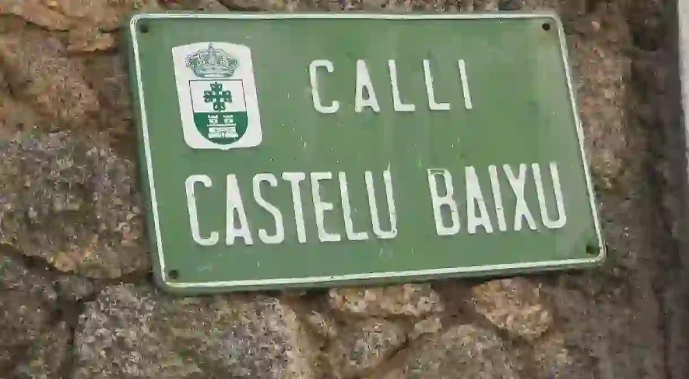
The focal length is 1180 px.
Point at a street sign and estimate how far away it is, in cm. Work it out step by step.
Position in the image: (357, 147)
Opposite edges: (140, 140), (585, 157)
Size in pixels = √((585 - 140)² + (157 - 140)²) = 445 px
Real size ≈ 43.0 cm
Distance from the camera = focal length · real size / size in pixels = 1180 · 43.0 / 445 = 114.0 cm
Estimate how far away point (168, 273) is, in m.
1.07
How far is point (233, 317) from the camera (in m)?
1.09
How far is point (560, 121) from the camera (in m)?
1.21
